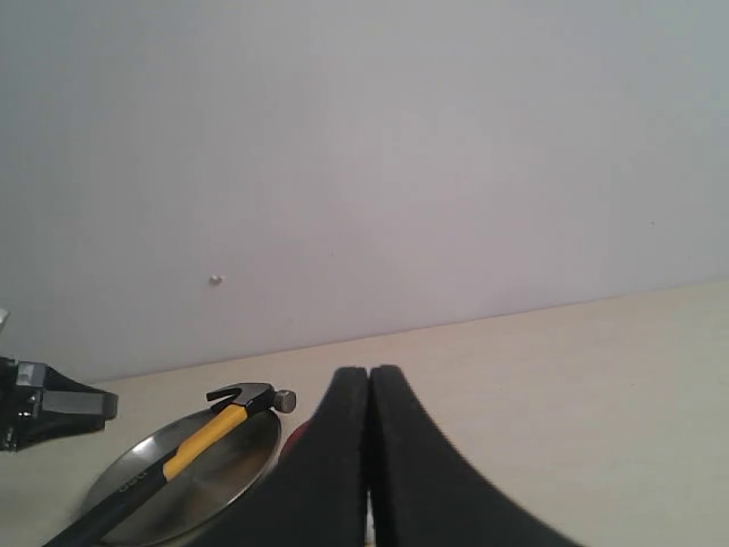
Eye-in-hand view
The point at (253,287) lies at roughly 30.2 inches from the camera.
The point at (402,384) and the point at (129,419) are 29.2 inches apart.
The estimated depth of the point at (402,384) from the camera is 4.1 inches.
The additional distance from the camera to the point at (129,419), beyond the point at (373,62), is 5.1 inches.
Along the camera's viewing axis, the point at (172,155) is 27.8 inches out.
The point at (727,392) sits 18.1 inches from the camera.
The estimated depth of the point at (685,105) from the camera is 22.7 inches.
